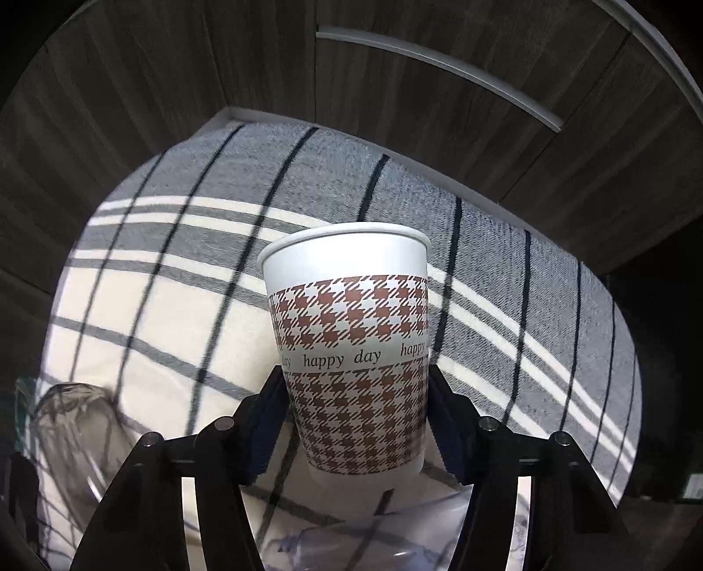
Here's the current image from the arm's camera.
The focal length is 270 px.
**Compute the position of the paper cup relative to the camera in centimetres. Axis convention: x right, y down, z forward.**
(-0.3, -0.4, 8.3)

